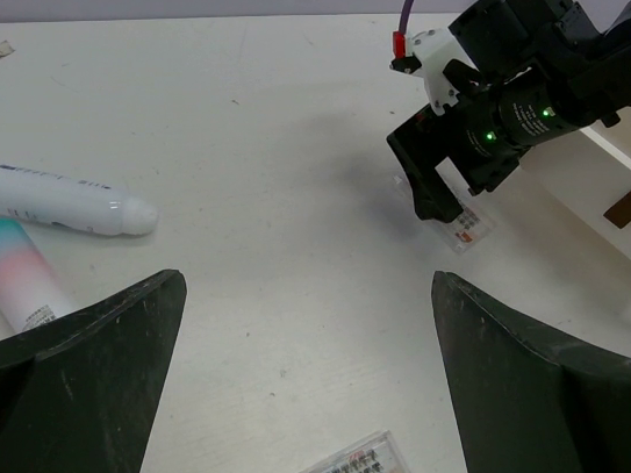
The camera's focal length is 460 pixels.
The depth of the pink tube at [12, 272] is 34.6 centimeters.
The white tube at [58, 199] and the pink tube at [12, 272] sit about 7.5 centimeters from each other.
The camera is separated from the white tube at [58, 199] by 39.2 centimeters.
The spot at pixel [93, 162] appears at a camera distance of 46.3 centimeters.
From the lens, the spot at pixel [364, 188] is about 52.0 centimeters away.
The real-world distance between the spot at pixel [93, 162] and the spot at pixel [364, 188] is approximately 28.8 centimeters.
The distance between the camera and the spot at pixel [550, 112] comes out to 31.9 centimeters.
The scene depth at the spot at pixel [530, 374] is 7.8 centimeters.
